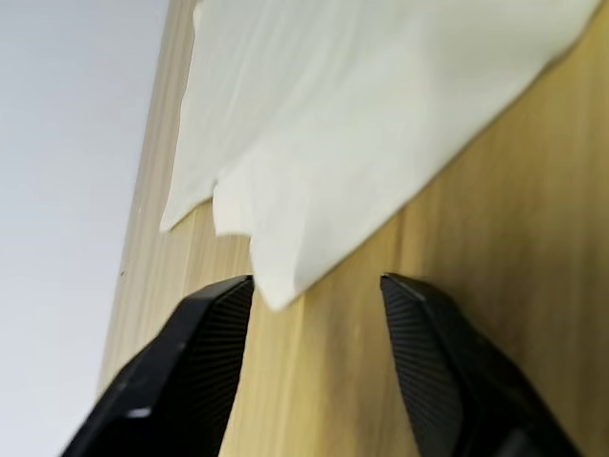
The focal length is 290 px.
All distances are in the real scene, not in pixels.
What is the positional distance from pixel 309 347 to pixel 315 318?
0.014m

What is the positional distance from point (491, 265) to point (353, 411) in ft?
0.236

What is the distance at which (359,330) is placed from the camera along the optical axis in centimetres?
11.2

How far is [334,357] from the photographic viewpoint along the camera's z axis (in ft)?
0.389

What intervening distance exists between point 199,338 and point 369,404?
0.072 meters

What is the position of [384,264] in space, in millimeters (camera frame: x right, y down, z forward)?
(30, 14, 109)

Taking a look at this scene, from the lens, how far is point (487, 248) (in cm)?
8.5

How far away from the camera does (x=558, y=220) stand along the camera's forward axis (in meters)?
0.076

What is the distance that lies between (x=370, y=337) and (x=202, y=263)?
6.97 inches

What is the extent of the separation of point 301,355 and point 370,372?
0.134 feet

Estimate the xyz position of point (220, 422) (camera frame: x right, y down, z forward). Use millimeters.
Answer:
(-22, 50, 72)

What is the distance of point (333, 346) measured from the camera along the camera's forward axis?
0.395ft

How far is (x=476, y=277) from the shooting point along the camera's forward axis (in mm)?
86

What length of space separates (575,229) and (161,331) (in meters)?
0.103

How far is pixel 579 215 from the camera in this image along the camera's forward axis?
0.240 feet

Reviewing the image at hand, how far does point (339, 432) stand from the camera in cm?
10.9

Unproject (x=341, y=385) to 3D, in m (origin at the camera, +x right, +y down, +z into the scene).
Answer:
(0.015, 0.063, 0.113)

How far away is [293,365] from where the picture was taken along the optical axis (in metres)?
0.137
